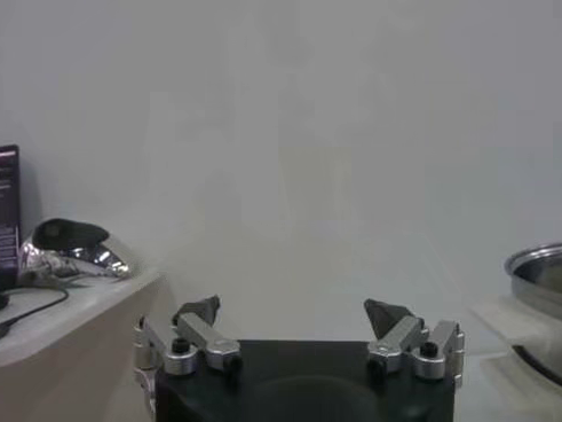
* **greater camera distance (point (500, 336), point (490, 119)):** point (490, 119)
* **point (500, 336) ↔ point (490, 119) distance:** 44 cm
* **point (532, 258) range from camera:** 42 cm
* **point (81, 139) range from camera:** 71 cm
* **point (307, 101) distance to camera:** 66 cm
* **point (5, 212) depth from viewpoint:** 70 cm
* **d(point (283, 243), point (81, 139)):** 43 cm
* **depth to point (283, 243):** 67 cm
